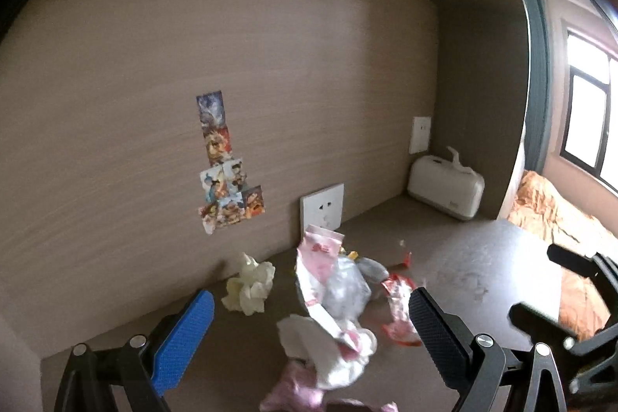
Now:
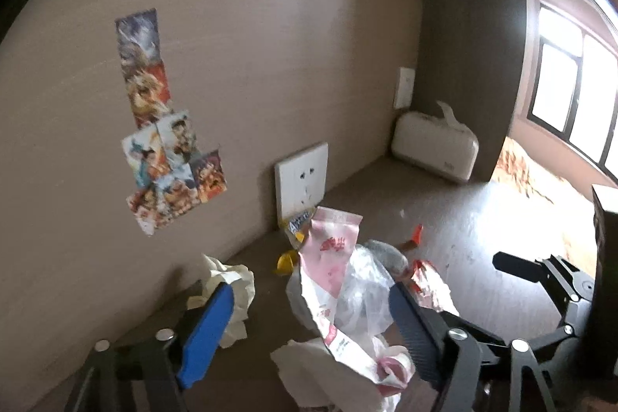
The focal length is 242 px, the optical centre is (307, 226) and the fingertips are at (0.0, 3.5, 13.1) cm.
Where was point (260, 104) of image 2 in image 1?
[291, 155]
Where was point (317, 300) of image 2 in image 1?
[309, 283]
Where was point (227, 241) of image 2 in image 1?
[263, 247]
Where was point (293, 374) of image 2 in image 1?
[289, 336]
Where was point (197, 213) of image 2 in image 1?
[243, 224]
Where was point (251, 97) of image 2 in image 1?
[285, 150]
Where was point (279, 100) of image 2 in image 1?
[305, 153]
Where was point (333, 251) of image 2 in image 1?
[320, 252]
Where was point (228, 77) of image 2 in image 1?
[269, 137]
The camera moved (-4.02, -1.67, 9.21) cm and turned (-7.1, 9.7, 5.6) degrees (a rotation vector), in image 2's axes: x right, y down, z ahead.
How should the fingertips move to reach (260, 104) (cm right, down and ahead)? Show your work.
Match in image 1: (291, 155)
Lens distortion: too large to triangulate
Estimated depth: about 18.9 cm
Right of the camera: about -4.1 cm
Down from the camera: about -10.7 cm
Offset = (right, down, depth) - fingertips = (-4.1, -10.7, 18.9) - (0.0, 3.5, 13.1) = (-4.1, -14.2, 5.8) cm
Would the fingertips close on that exact spot? no
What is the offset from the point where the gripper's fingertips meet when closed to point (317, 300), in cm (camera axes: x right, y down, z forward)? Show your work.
Match in image 1: (309, 283)
Lens distortion: small
With the camera's turn undone = (309, 283) rotated by (7.1, -9.7, -5.6) degrees = (272, 254)
Shift in y = 254 - 300 = -46 px
Pixels from centre = 254 - 226 = 28 px
Depth = (focal length * move down - pixels from centre * move ahead) / shift = (242 * (-1.67) - 28 * 9.21) / (-46) = (-404.14 - 257.88) / (-46) = -662.02 / (-46) = 14.4 cm
Right of the camera = (x - centre x) * depth / focal length = (317 - 307) * 14.4 / 242 = 0.6 cm
Down from the camera = (y - centre y) * depth / focal length = (300 - 226) * 14.4 / 242 = 4.4 cm
Offset = (right, down, depth) - fingertips = (0.6, 4.4, 14.4) - (0.0, 3.5, 13.1) = (0.6, 0.9, 1.3) cm
Would the fingertips close on that exact spot? maybe
